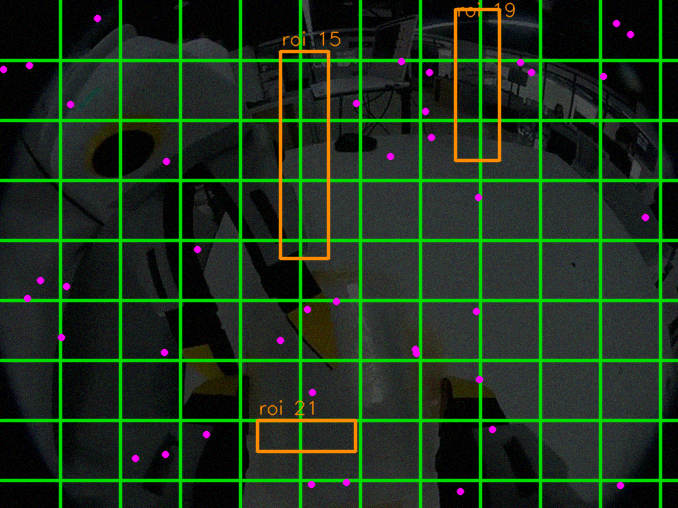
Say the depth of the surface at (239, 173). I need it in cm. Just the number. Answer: 8.6
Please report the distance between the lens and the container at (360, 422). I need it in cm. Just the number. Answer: 16.4
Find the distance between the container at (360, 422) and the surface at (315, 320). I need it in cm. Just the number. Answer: 12.8
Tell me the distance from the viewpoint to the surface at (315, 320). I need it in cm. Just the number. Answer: 10.7
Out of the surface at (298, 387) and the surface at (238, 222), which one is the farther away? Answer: surface at (298, 387)
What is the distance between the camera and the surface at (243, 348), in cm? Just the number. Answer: 21.9
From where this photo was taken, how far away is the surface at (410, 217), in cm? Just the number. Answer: 30.9
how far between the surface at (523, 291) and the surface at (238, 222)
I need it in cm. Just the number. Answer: 30.5
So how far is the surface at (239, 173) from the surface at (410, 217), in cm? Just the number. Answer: 26.9
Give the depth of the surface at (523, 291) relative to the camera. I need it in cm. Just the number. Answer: 21.0
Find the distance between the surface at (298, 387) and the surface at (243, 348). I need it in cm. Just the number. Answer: 7.7
